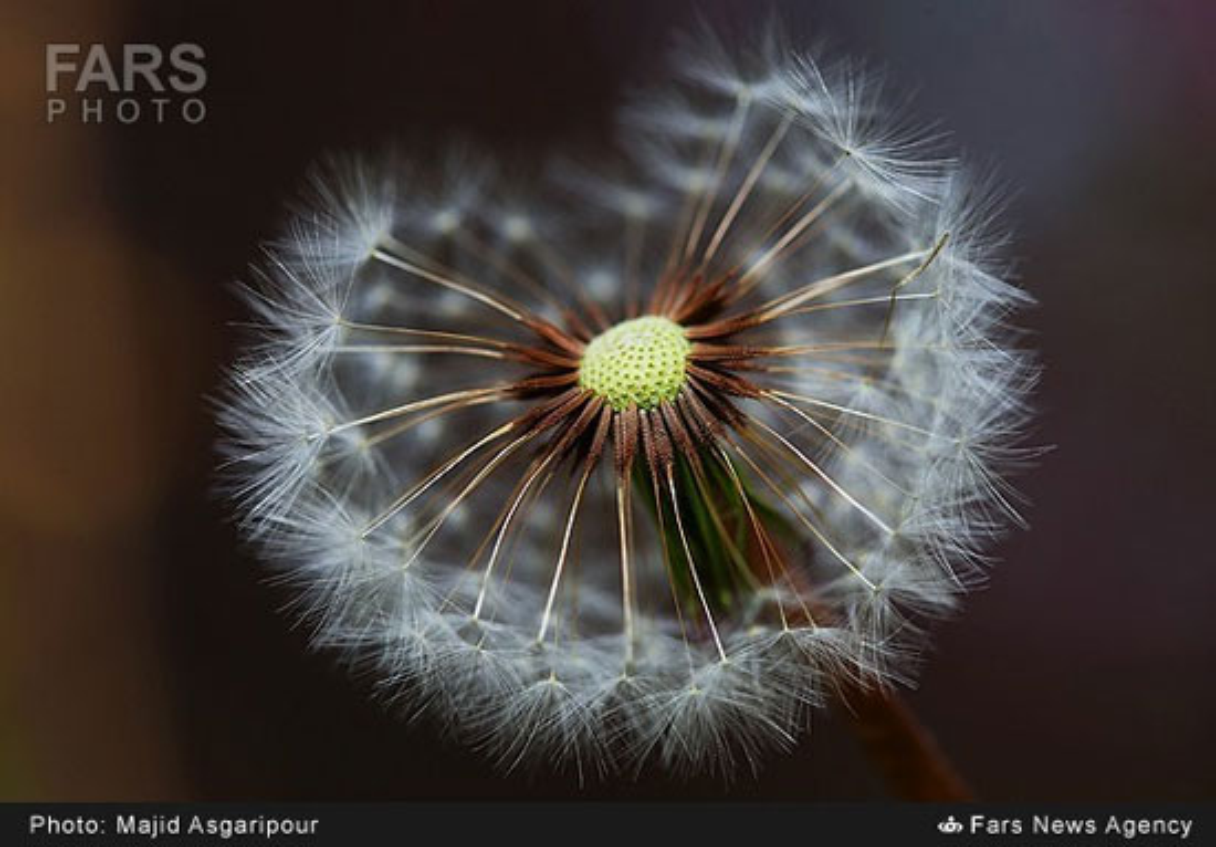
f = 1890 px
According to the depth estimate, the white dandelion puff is 9.4 cm from the camera.
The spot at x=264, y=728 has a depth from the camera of 13.3 cm.
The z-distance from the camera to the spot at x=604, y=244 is 12.0 cm.
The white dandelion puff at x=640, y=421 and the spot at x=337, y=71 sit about 4.7 cm from each other.
